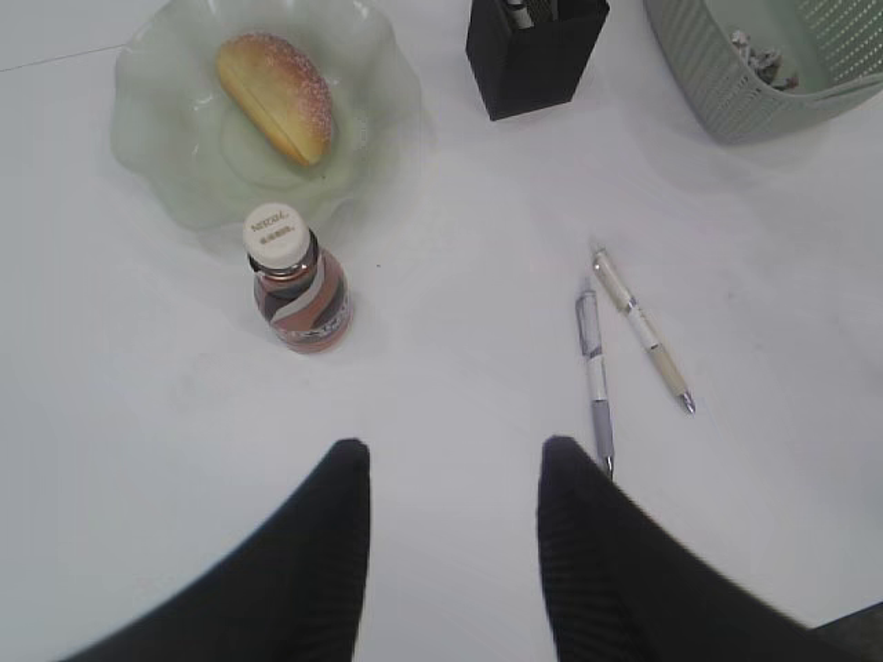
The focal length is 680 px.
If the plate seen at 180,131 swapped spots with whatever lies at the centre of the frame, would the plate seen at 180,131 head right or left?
Right
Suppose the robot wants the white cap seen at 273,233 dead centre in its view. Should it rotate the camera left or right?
Left
